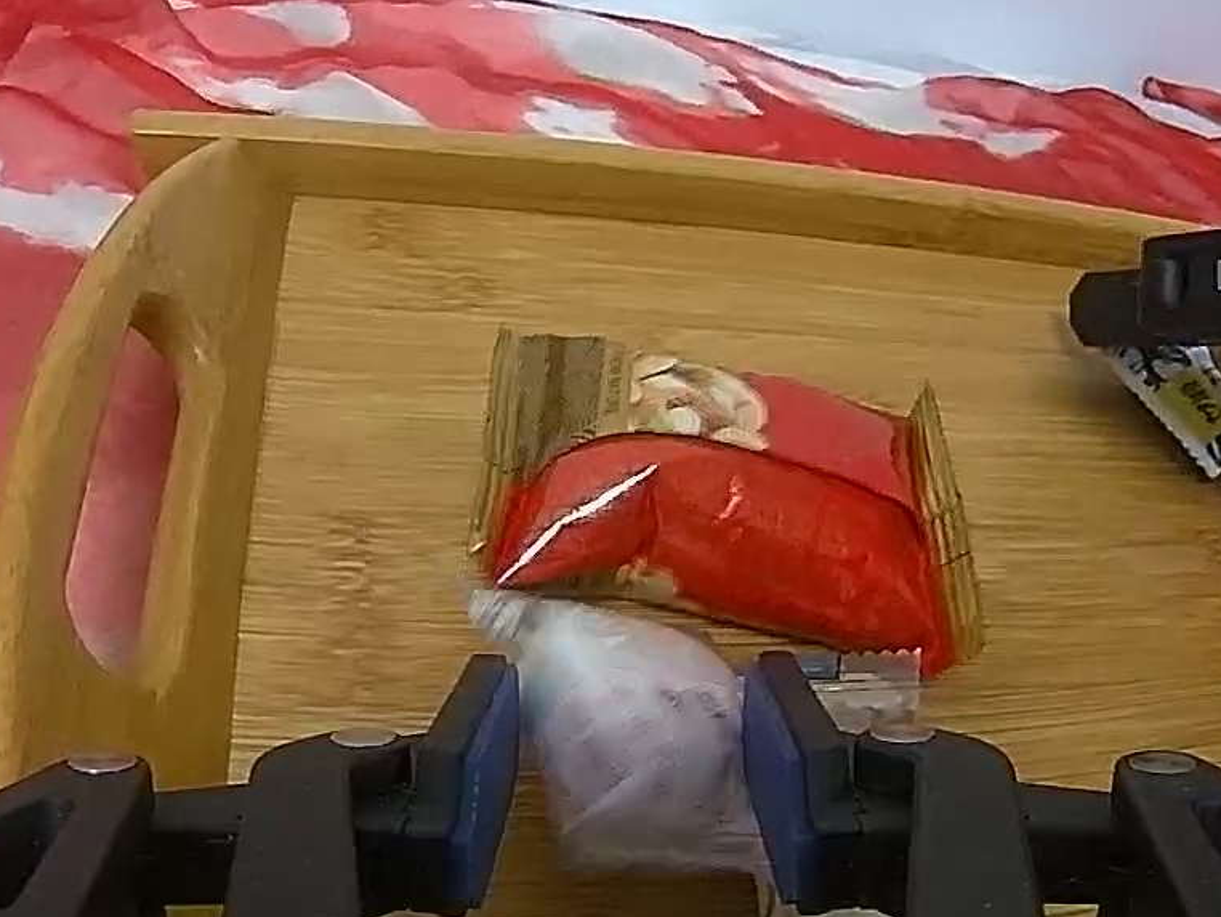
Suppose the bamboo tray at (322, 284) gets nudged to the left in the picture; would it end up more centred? no
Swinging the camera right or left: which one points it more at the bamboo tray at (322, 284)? left
